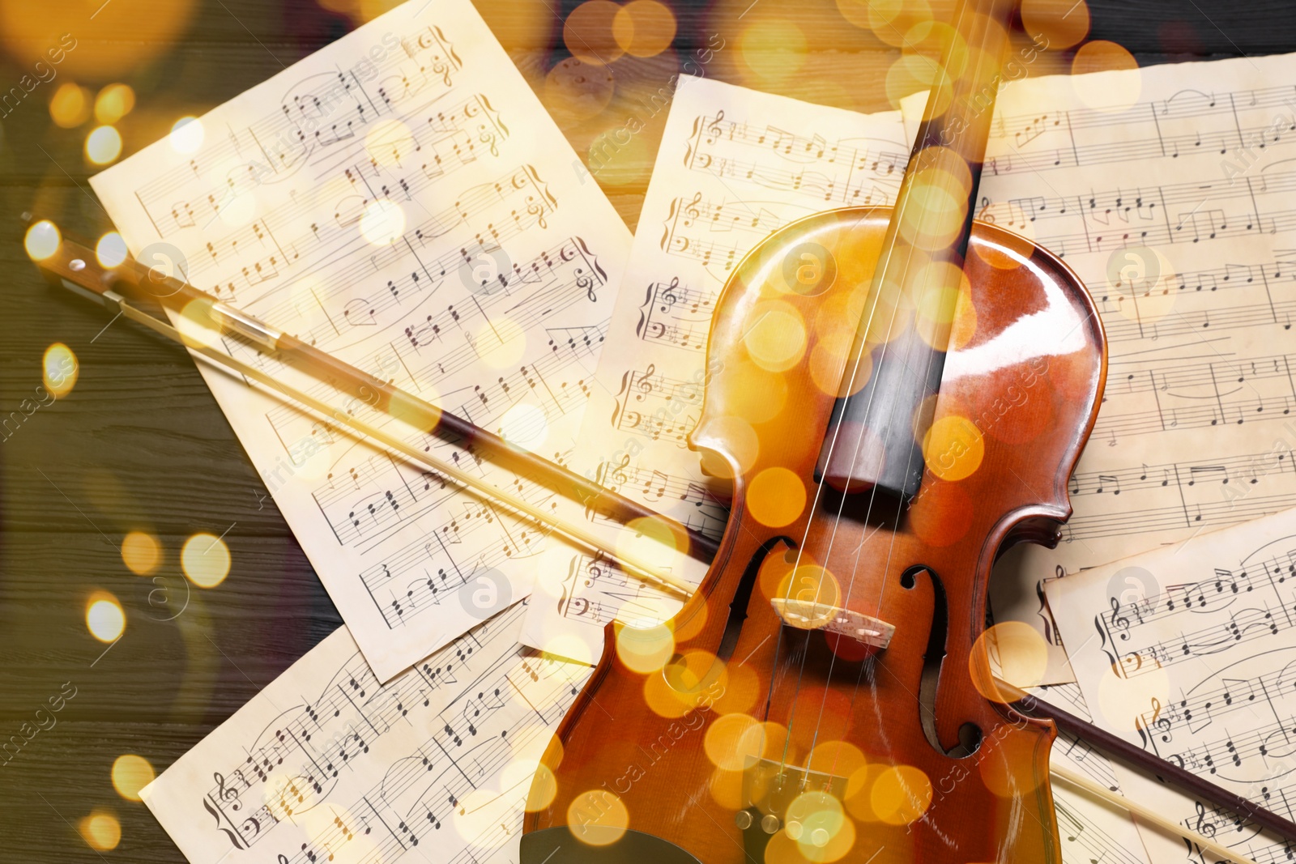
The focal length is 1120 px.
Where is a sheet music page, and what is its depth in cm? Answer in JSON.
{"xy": [675, 302], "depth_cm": 51.6}
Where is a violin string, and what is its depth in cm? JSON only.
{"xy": [829, 460], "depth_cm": 42.0}
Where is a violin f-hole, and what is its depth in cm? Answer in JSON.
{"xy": [936, 667], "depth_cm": 40.6}
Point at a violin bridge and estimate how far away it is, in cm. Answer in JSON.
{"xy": [833, 621], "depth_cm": 39.1}
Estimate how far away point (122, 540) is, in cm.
51.0
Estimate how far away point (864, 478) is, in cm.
41.5
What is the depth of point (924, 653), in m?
0.41
